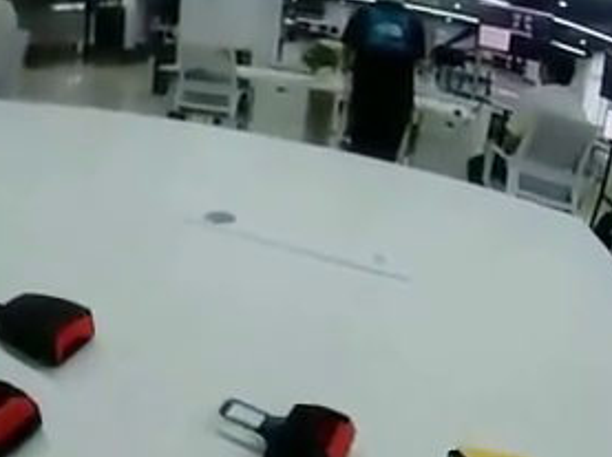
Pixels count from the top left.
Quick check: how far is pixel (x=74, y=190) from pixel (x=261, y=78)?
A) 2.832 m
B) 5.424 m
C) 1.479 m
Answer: A
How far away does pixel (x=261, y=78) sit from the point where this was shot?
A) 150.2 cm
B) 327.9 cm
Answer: B
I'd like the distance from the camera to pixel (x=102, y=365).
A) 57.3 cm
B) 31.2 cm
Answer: B
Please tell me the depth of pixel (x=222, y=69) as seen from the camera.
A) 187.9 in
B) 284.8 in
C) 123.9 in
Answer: C
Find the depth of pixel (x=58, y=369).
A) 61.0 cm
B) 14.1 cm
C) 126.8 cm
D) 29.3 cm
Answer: D
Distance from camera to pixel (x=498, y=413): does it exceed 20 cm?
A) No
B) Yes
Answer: B
